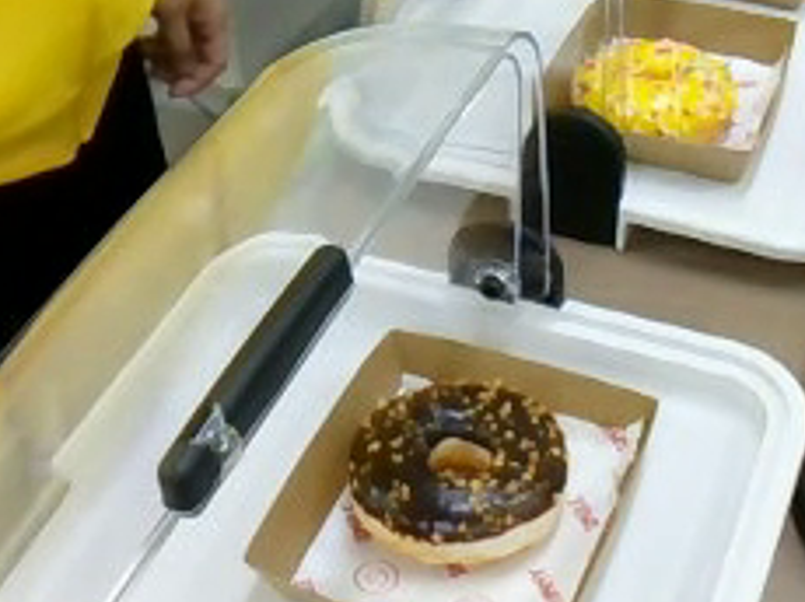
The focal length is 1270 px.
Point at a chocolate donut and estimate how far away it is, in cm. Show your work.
Pixel: (453, 463)
Edge pixels: (351, 474), (565, 474)
Span in the image = 565 − 351 = 214 px
Physical span ≈ 8.9 cm
Depth = focal length × physical span / span in the image = 1270 × 8.9 / 214 = 52.8 cm
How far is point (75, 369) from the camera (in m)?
0.565
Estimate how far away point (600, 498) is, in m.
0.539
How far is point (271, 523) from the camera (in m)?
0.507
